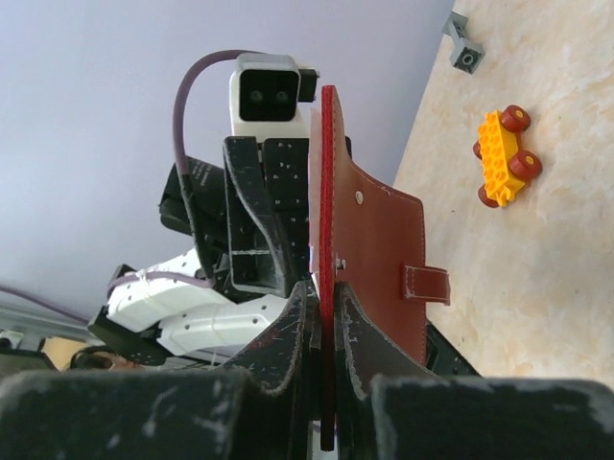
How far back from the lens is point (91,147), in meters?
around 0.738 meters
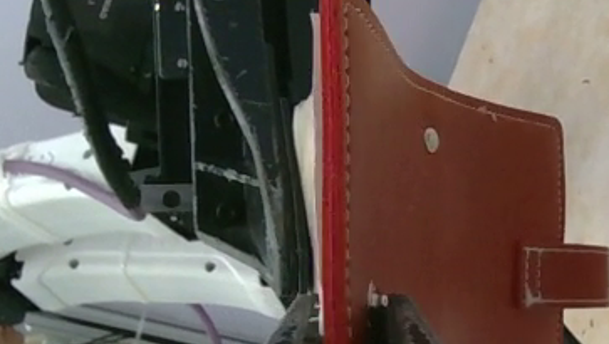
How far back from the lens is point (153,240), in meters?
around 0.497 meters
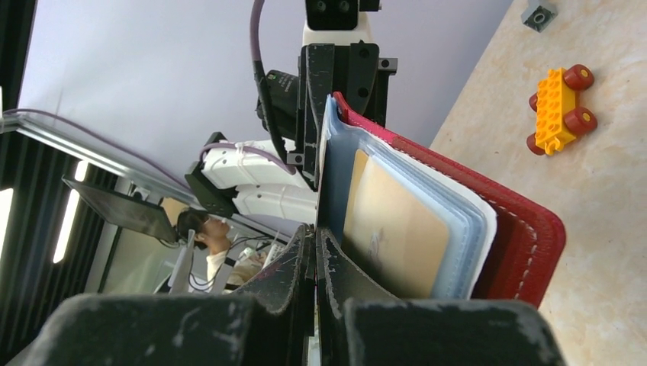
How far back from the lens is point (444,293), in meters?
around 0.080 meters
